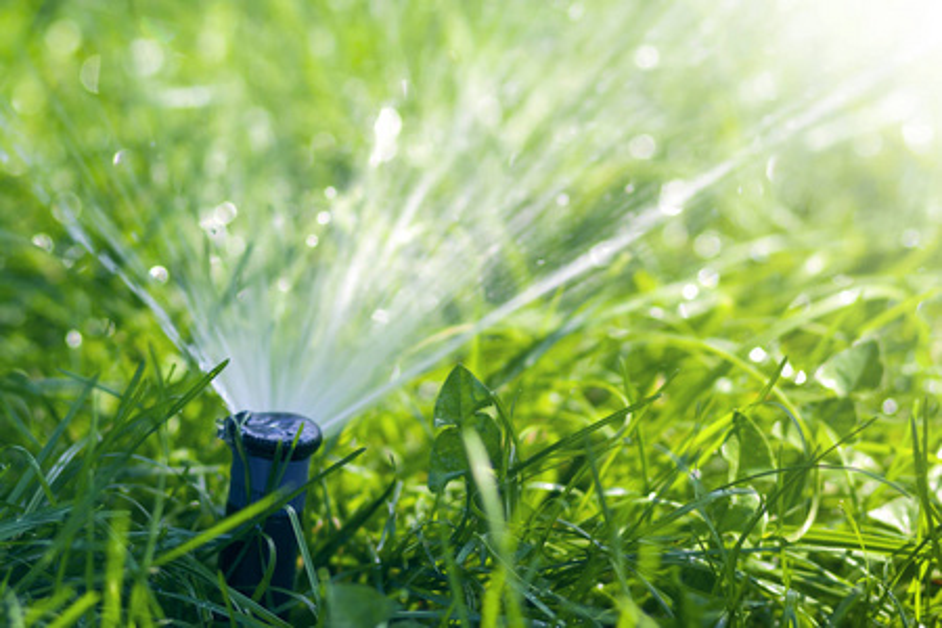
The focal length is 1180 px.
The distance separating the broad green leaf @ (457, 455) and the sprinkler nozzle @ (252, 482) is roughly 6.4 cm.
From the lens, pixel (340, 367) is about 42.4 cm away.
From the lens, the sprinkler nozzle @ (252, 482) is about 36.1 cm away.
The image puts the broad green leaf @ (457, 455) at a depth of 37.2 cm.
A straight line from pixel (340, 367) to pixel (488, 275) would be 9.5 cm long.
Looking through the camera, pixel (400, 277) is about 48.2 cm away.
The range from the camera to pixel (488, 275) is 49.4 cm.
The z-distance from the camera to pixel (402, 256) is 49.7 cm.
